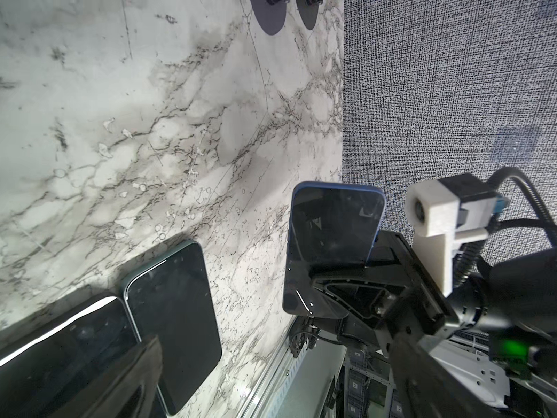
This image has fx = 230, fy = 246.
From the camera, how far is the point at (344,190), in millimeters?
173 mm.
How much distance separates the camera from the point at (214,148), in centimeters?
22.9 cm.
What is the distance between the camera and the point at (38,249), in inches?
5.0 in.
